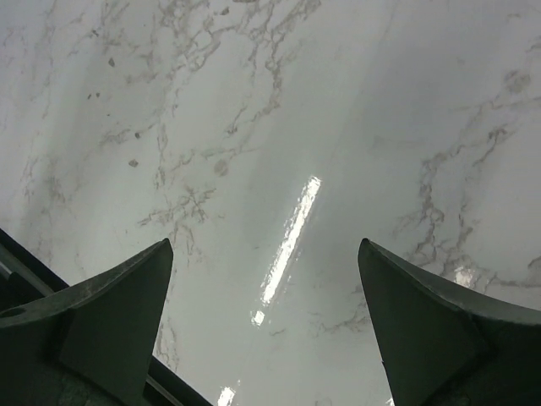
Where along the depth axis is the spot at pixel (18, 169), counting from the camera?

366 mm

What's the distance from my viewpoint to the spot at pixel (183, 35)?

279 mm

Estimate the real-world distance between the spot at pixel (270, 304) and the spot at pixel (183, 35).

232 mm

